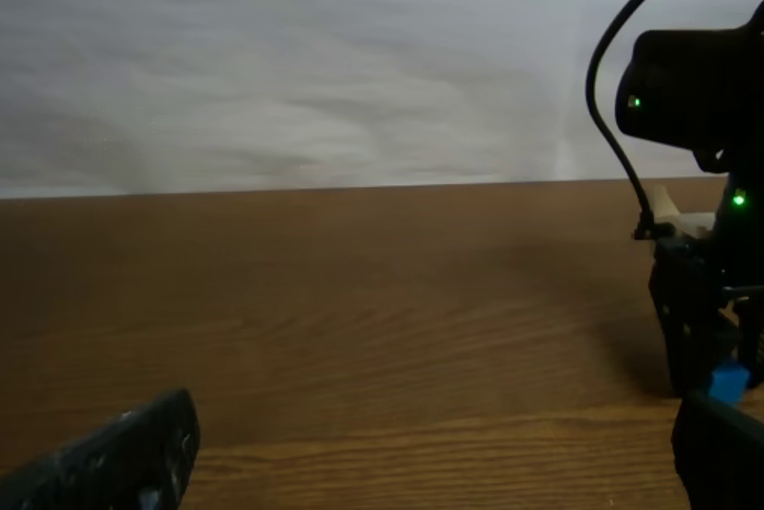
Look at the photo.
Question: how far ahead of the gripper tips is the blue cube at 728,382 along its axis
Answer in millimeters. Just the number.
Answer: 177

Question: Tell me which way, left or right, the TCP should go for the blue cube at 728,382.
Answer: right

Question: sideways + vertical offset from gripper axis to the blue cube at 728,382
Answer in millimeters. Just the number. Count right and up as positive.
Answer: [177, -145]

